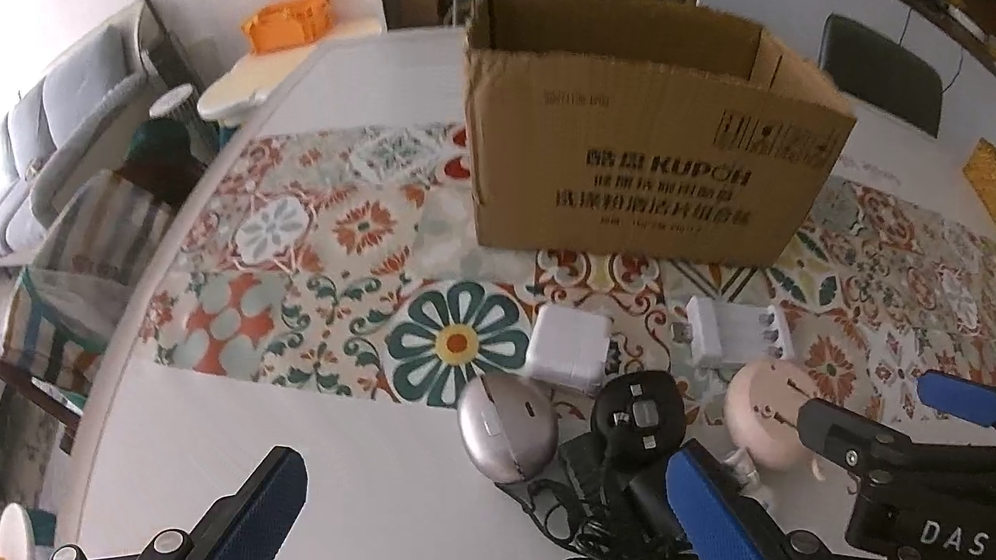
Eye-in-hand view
Query: the mouse seen at column 509, row 425, width
Use m.
Result: 0.050
Query: From the brown KUPOH cardboard box seen at column 627, row 123, how far is the mouse seen at column 509, row 425 in m?
Result: 0.168
Query: How far into the scene is the brown KUPOH cardboard box, counting from the camera in m?
Result: 0.202
